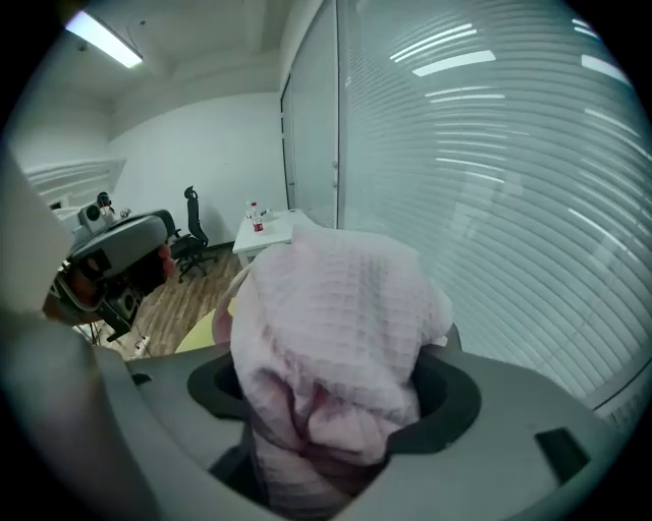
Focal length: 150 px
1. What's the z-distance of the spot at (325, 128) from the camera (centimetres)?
69.3 cm.
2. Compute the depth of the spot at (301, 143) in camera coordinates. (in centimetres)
114.9 cm from the camera.
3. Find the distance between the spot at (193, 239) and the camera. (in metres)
Somewhere near 1.754 m.
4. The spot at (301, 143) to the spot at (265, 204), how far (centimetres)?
~155.6 cm
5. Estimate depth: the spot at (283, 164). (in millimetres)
Estimated at 2238 mm.
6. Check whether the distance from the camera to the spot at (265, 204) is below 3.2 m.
Yes.
